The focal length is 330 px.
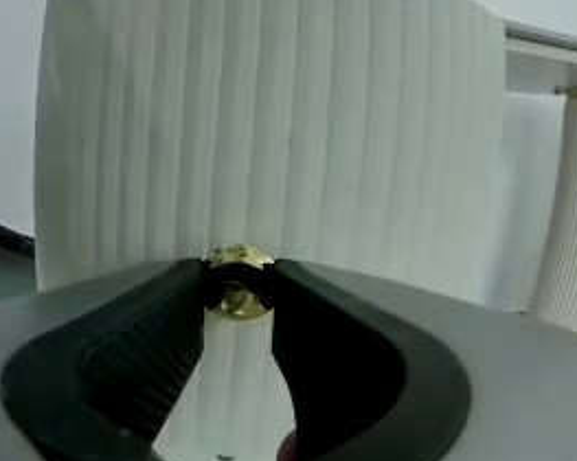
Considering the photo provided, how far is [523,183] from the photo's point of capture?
0.902 m

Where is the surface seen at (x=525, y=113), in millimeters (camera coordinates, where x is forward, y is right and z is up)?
(825, 685, 273)

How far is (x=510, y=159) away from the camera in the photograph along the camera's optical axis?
874 millimetres

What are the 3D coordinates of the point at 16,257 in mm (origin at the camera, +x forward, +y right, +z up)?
(996, -926, -173)

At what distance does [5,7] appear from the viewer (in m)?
0.716

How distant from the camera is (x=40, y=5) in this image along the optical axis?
71.8 cm

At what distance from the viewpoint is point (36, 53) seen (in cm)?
77.6

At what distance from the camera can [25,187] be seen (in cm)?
92.8

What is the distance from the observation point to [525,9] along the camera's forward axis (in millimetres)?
719

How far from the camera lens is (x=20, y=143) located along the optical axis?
0.879 m

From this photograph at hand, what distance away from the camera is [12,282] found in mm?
1025
